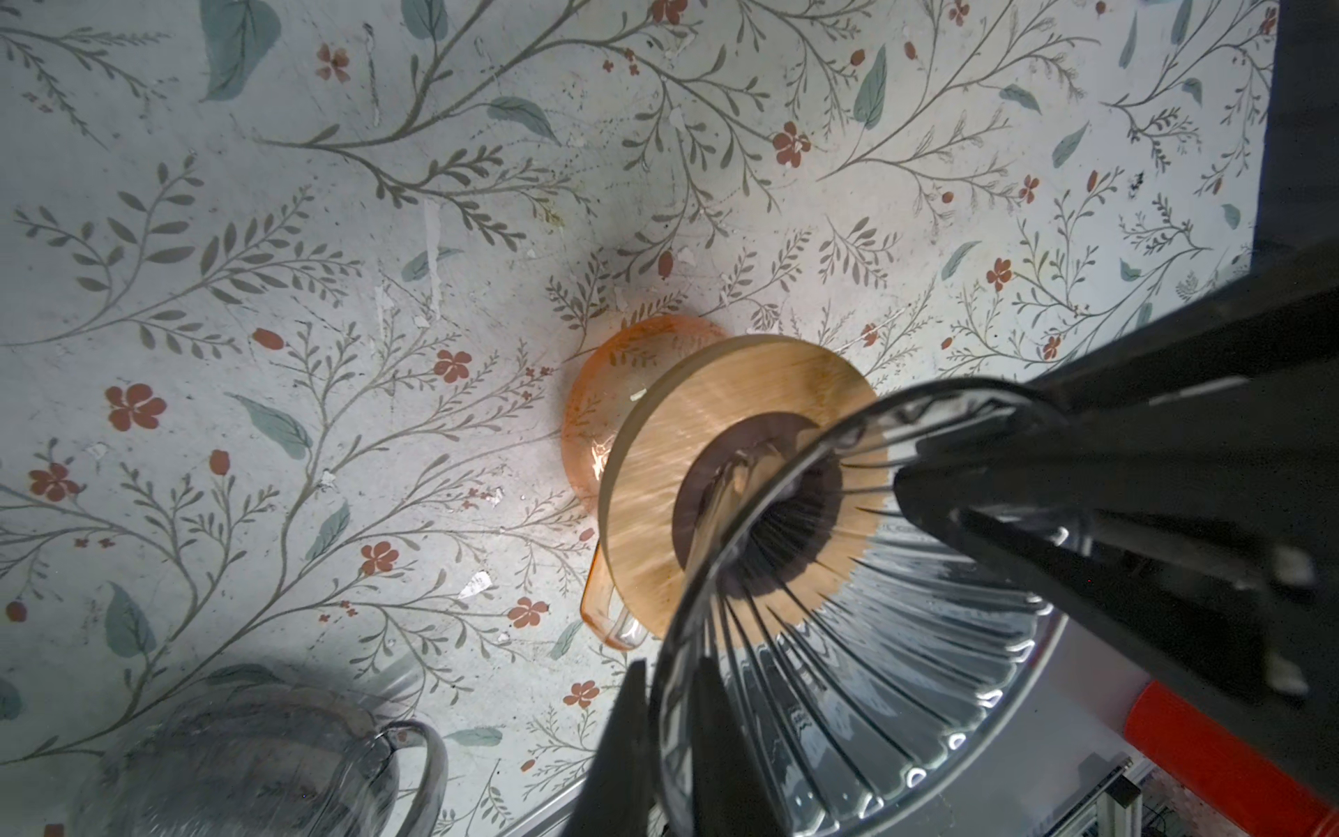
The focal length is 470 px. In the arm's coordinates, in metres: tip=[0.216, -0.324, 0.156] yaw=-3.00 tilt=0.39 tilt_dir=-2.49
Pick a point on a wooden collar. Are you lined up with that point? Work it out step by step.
Wooden collar: pixel (653, 523)
Spot straight below the gripper: (612, 567)
Offset right in the image ≈ 0.013 m
Offset up in the image ≈ 0.010 m
Image right, in the arm's axes = (cos(yaw), sin(yaw)) = (cos(-3.00), sin(-3.00)) = (-0.990, -0.141)
Image up, in the arm's axes = (-sin(yaw), cos(yaw)) = (0.141, -0.990)
Move = offset right × image right + offset up × image up = 0.013 × (-0.990, -0.141) + 0.010 × (0.141, -0.990) = (-0.011, -0.012) m
Target = tip + move = (0.216, -0.324) + (-0.011, -0.012) = (0.205, -0.336) m
Distance to move = √((-0.011)² + (-0.012)²) = 0.016 m
Lined up (within 0.02 m)? 0.016 < 0.02, so yes
